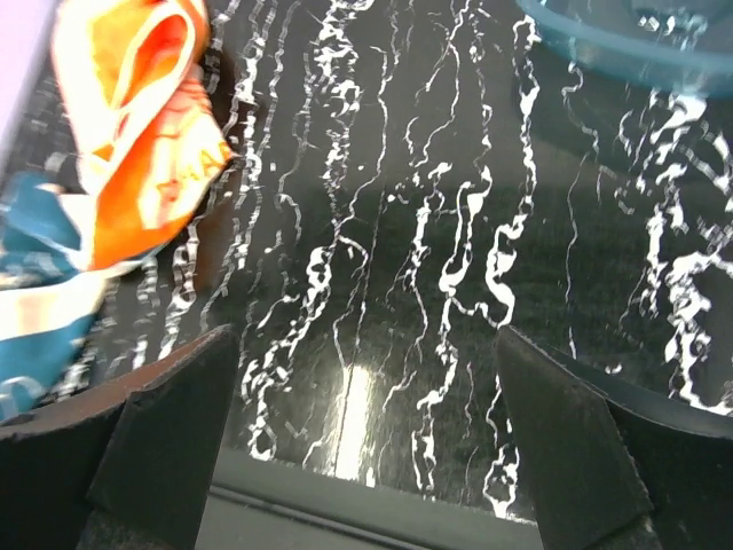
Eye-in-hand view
**Question:** Is the translucent teal plastic tub at 639,46 closest to the left or right edge of the photo?
**Answer:** right

**Question:** If a hand at the photo's centre retreats from the translucent teal plastic tub at 639,46, does it go left or right?
**Answer:** left

